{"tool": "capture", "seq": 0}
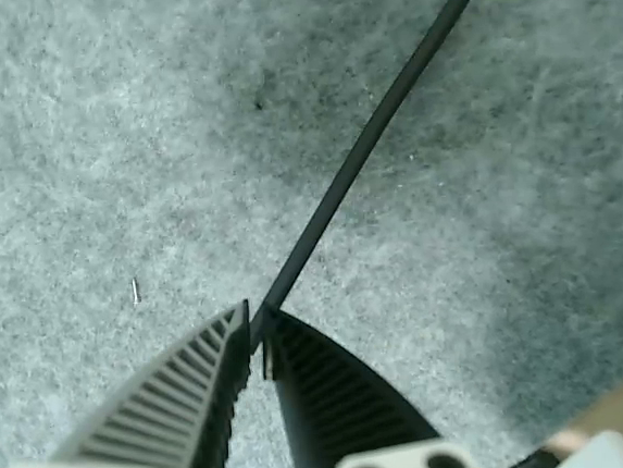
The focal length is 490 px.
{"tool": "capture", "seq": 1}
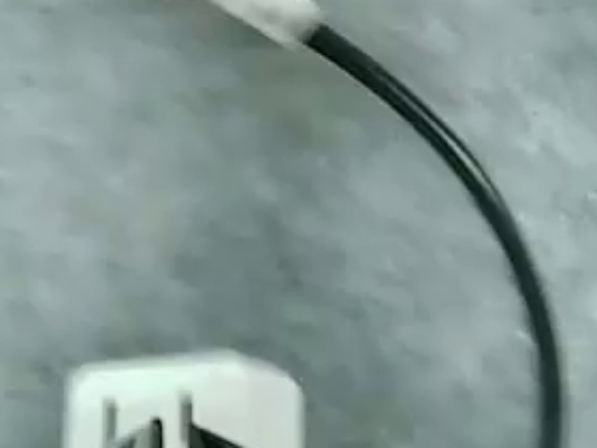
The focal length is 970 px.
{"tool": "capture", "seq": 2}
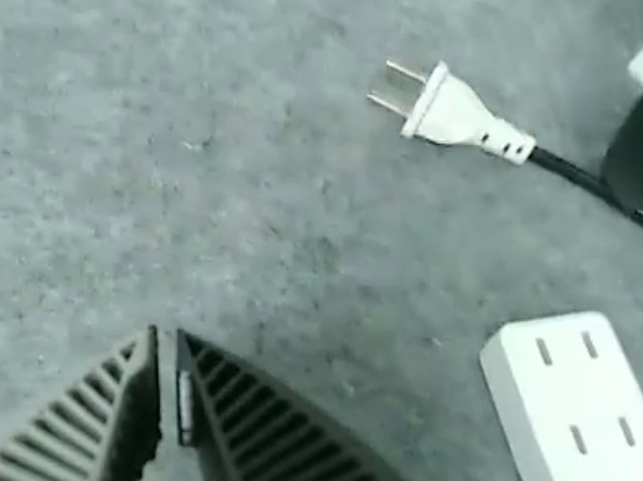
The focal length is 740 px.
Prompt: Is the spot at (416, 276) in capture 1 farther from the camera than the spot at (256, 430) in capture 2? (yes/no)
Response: yes

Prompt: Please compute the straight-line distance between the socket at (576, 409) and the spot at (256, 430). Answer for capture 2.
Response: around 10.4 cm

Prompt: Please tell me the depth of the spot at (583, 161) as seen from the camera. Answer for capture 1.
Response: around 16.7 cm

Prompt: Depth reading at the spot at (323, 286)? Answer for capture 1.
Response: around 15.9 cm

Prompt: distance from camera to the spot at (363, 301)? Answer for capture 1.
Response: around 16.0 cm

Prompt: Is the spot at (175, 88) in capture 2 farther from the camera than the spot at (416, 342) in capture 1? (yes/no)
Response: yes

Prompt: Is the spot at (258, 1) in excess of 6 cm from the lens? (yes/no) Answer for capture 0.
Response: yes

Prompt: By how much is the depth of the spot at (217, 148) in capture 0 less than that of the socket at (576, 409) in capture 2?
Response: 3.6 cm

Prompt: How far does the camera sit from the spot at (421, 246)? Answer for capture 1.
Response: around 16.3 cm

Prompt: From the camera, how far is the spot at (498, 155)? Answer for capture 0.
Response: around 14.3 cm

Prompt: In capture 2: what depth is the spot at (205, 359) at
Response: around 12.0 cm

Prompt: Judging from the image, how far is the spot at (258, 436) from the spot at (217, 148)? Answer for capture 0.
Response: around 10.2 cm

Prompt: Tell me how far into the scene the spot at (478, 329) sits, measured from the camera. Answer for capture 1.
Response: around 16.4 cm

